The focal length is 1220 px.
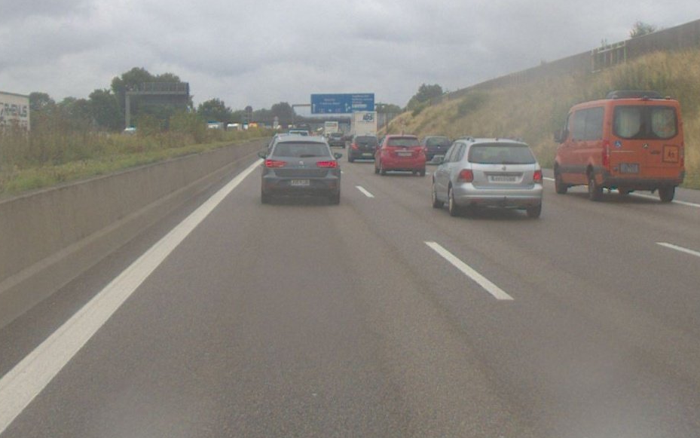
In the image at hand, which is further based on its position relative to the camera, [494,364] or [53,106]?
[53,106]

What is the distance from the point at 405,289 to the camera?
12.2 meters

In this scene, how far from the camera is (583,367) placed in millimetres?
8178

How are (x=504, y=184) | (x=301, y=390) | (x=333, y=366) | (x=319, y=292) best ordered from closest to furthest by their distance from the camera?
(x=301, y=390) < (x=333, y=366) < (x=319, y=292) < (x=504, y=184)

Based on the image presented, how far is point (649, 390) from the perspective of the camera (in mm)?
7488

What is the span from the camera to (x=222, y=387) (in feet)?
24.2

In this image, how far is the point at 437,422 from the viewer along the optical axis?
6.57 meters

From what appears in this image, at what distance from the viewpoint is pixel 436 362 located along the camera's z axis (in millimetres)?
8314

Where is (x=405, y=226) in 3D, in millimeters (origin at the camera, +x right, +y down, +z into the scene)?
(925, 113, 20614)

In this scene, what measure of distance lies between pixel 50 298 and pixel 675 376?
562cm

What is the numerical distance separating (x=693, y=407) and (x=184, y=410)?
2.86 m

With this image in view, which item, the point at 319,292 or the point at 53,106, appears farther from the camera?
the point at 53,106

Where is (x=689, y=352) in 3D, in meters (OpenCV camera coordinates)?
(2.46, 0.91, 8.97)

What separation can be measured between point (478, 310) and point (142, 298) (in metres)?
3.12

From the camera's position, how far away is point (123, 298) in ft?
36.9

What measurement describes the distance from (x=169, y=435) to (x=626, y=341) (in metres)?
4.26

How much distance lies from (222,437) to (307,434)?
431 millimetres

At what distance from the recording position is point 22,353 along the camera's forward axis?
844 cm

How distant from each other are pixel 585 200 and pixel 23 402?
23.2 metres

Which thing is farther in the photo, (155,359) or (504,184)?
(504,184)

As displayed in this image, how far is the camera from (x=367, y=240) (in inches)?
691

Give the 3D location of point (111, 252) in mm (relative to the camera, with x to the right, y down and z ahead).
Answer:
(-2904, 387, 14801)

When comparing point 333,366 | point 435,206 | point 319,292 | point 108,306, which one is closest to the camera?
point 333,366
